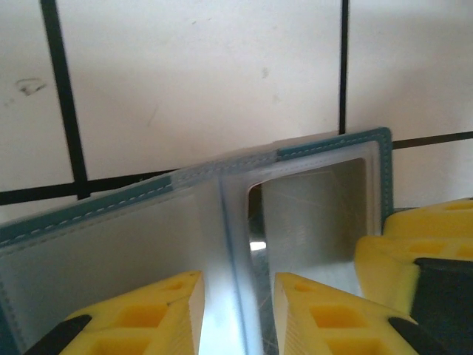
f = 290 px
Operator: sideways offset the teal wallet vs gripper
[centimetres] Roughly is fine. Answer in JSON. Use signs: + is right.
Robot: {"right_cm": -5}
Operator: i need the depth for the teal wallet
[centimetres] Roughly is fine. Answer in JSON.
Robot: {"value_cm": 8}
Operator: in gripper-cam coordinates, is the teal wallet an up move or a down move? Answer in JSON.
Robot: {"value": "up"}
